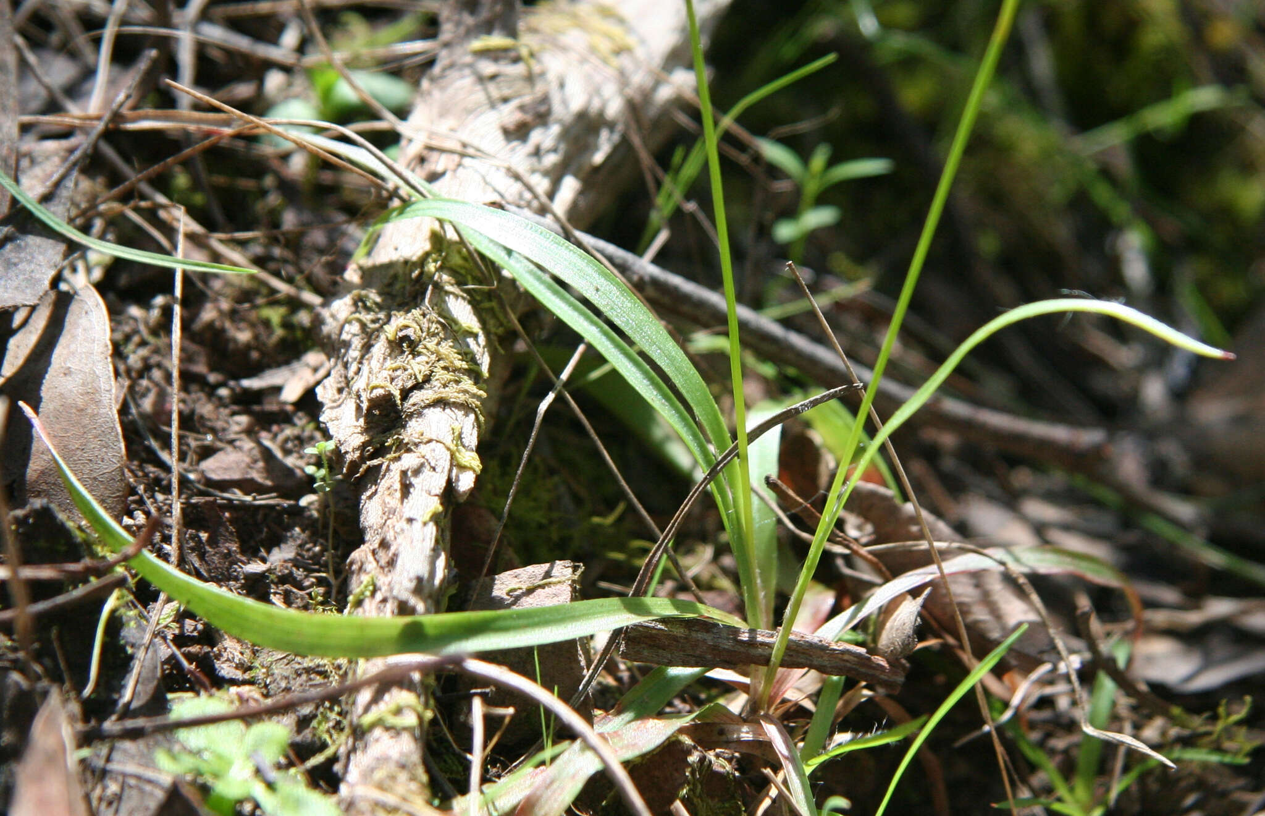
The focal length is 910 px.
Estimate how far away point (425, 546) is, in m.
0.18
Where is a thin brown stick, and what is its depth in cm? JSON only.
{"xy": [928, 536], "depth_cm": 20.0}
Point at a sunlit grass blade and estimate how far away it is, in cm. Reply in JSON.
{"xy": [367, 628], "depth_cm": 15.9}
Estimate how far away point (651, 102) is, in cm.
28.9
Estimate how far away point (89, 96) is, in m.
0.27
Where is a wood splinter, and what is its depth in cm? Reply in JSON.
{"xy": [752, 650], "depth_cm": 19.5}
